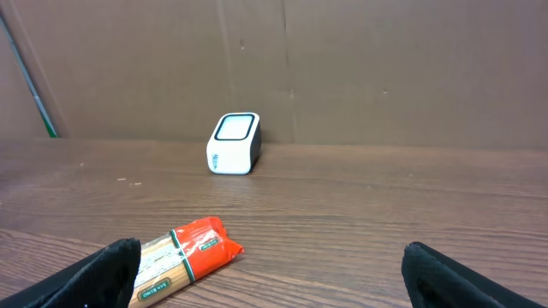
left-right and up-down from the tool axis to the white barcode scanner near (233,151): 0.08 m left, 0.14 m down.
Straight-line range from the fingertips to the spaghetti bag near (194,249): 0.25 m.
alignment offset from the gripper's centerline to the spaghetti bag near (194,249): 0.09 m left, 0.16 m down.
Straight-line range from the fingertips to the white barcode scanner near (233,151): 0.44 m.
